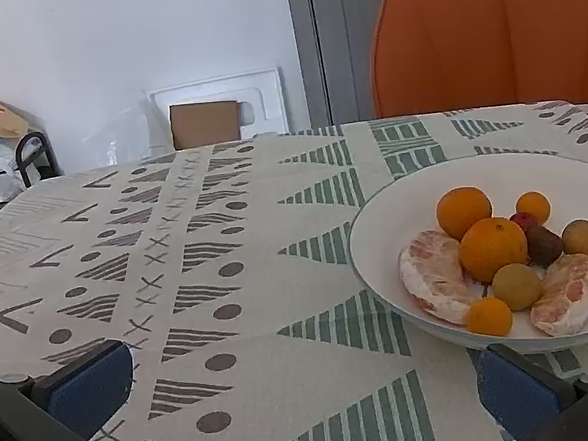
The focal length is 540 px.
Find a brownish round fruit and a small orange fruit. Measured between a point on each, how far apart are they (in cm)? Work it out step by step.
Brownish round fruit: at (518, 286), depth ≈ 28.2 cm
Small orange fruit: at (461, 207), depth ≈ 34.8 cm
Offset across the image ≈ 4.7 cm
Depth offset = 34.8 − 28.2 = 6.6 cm
Distance = √(offset across the image² + depth offset²) = √(4.7² + 6.6²) = 8.1 cm
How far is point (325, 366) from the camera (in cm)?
29.0
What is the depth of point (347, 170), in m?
0.496
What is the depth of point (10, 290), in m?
0.415
